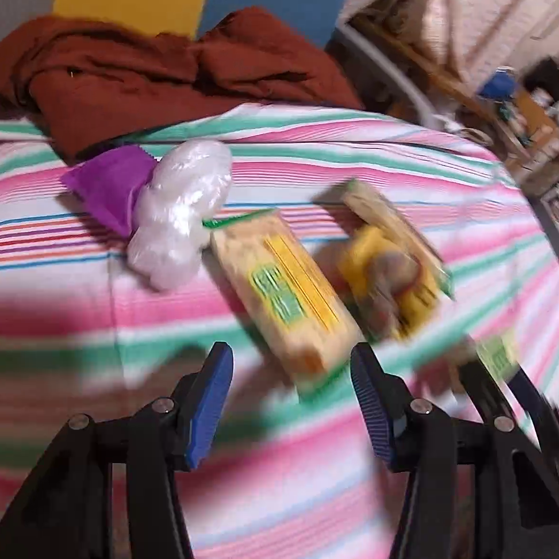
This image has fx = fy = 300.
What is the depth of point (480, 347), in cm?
16.0
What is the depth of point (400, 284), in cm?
15.2
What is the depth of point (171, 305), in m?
0.138
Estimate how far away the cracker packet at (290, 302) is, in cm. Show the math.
Physical size ≈ 9.7 cm
Edges: (234, 217), (336, 371)
Apparent size = √((336 − 234)² + (371 − 217)²) = 185 px
Depth = focal length × physical size / apparent size = 300 × 9.7 / 185 = 15.7 cm
